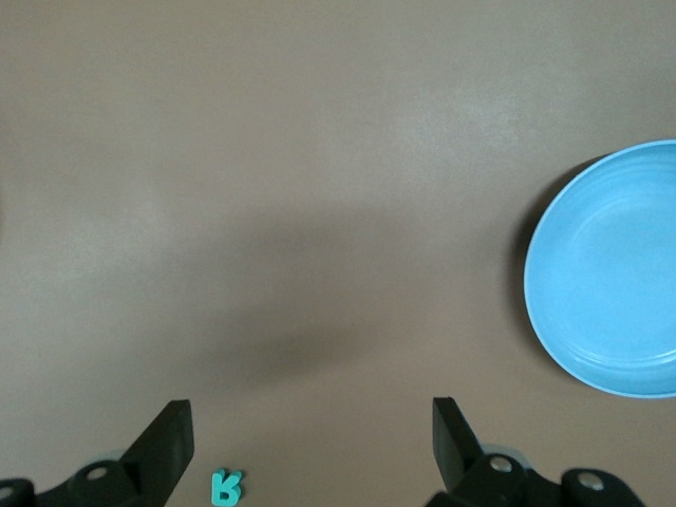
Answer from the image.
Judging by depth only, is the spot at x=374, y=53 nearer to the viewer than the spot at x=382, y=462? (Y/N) Y
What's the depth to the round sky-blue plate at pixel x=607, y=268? 325 mm
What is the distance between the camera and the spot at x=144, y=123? 336 mm
